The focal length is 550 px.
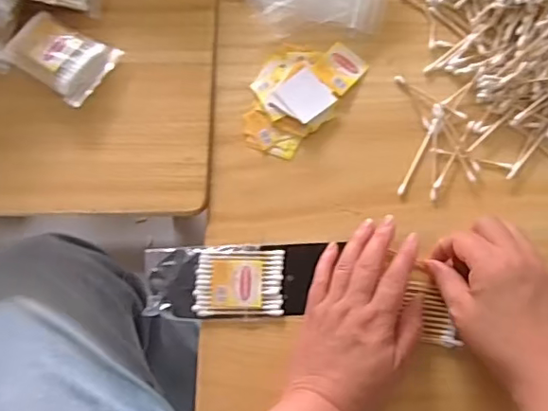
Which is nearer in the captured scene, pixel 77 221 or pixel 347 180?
pixel 347 180

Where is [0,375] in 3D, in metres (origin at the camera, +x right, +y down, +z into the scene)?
(-0.237, 0.147, 0.493)

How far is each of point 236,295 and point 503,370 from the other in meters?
0.218

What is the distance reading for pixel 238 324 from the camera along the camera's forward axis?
0.470 metres

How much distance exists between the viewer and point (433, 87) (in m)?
0.500

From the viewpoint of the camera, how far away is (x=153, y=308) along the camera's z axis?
480mm

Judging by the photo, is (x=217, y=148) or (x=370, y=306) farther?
(x=217, y=148)

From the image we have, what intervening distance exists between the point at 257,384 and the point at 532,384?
21.2 cm

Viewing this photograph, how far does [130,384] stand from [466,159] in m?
0.367

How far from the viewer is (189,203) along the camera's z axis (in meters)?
0.497

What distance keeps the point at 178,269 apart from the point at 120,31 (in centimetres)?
23.7

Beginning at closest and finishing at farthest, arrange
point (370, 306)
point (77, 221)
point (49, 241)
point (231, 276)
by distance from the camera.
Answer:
point (370, 306) < point (231, 276) < point (49, 241) < point (77, 221)

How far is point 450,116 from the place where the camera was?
0.490 m

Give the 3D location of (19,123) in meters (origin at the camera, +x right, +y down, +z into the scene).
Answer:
(-0.234, -0.076, 0.524)

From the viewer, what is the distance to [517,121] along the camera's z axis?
479 mm

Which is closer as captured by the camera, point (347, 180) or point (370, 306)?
point (370, 306)

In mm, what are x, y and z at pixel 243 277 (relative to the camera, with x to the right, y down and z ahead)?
(-26, 62, 474)

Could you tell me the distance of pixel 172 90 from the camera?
1.677 feet

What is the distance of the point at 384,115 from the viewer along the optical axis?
499 mm

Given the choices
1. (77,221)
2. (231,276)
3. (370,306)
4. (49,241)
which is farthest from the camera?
(77,221)

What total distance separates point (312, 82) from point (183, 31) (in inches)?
5.87

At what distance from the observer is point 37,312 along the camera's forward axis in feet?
1.667

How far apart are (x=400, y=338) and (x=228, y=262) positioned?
15.6cm
